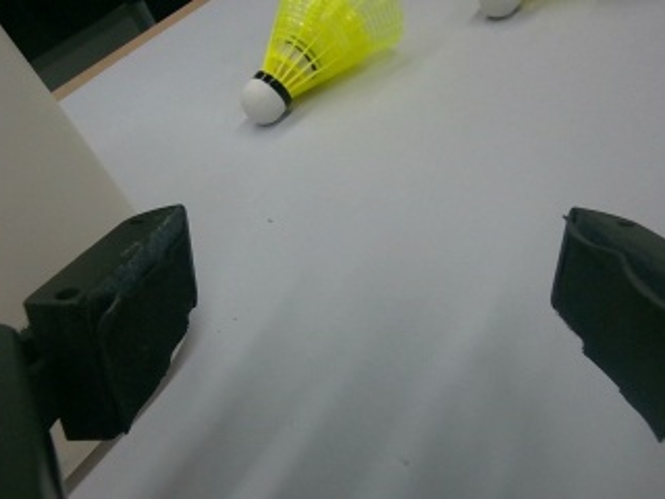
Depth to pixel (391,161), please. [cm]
22.4 cm
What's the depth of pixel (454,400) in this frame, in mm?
137 mm
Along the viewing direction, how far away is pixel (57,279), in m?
0.074 m
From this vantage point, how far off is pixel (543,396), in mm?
131 mm
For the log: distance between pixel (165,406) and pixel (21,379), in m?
0.110 m
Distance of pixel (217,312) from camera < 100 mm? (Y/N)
N
